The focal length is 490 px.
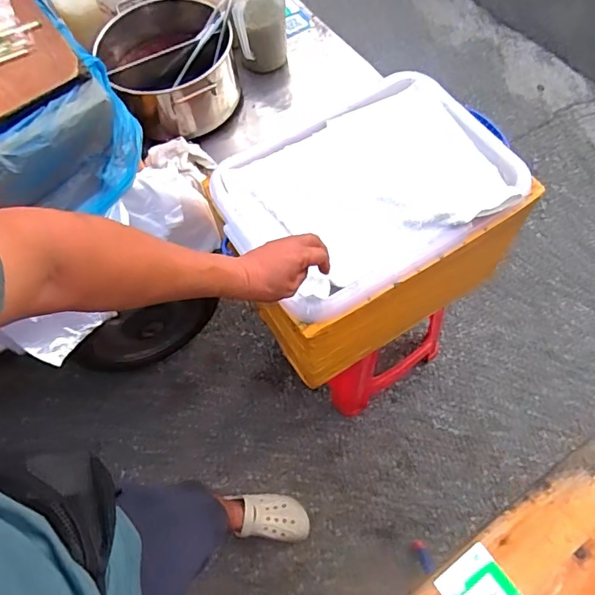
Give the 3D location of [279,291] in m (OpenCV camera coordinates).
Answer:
(-0.024, -0.008, 0.628)

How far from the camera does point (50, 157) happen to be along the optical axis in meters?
0.771

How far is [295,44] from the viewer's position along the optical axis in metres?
1.284

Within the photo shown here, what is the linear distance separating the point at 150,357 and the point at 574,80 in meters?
2.058

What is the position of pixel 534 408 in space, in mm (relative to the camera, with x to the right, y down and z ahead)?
(709, 332, 1453)

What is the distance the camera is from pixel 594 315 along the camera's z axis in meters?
1.587

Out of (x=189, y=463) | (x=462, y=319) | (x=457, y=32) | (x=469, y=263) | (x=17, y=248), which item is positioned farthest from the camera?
(x=457, y=32)

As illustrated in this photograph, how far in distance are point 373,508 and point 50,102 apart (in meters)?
1.222

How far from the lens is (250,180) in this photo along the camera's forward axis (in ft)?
2.886

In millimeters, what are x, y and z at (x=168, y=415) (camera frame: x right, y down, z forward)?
(-400, 365, 1505)

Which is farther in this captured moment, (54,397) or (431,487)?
(54,397)

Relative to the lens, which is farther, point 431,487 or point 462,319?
point 462,319

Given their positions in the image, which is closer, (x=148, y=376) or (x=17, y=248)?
(x=17, y=248)

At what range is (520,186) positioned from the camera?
0.836 metres

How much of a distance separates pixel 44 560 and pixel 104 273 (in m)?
0.246

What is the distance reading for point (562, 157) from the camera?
189.8cm

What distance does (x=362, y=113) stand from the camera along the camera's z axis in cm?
93.6

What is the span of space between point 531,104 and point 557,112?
108 millimetres

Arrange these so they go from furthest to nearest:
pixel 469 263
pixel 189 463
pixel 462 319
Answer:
pixel 462 319 > pixel 189 463 > pixel 469 263

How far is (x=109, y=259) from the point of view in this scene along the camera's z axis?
43.8 cm

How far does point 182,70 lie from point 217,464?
42.08 inches

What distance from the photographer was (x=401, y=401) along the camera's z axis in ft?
4.831

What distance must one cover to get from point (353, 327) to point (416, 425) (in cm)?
73.9
